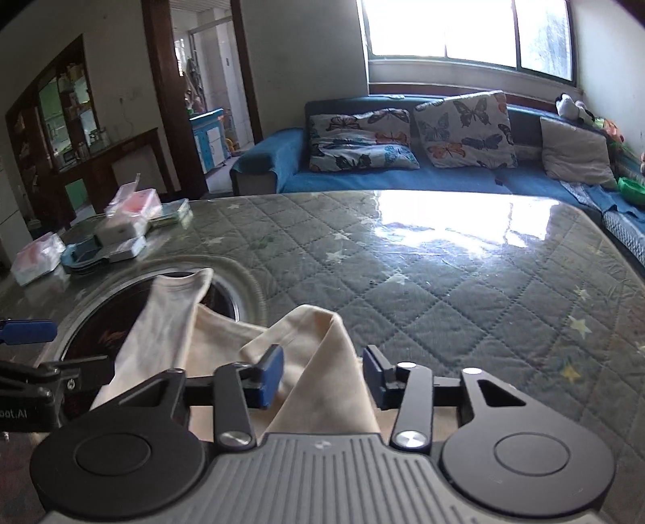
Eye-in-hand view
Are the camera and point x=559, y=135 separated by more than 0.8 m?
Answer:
yes
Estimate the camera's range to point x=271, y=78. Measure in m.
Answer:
It's 1.70 m away.
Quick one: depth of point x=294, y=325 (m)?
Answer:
It's roughly 0.23 m from the lens.
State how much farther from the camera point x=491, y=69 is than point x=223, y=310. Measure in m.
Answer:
About 1.46 m.
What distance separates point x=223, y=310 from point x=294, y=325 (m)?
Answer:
It comes to 0.09 m.
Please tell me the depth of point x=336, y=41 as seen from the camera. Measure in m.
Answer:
It's about 1.48 m away.
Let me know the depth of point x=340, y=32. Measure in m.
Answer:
It's 1.44 m away.
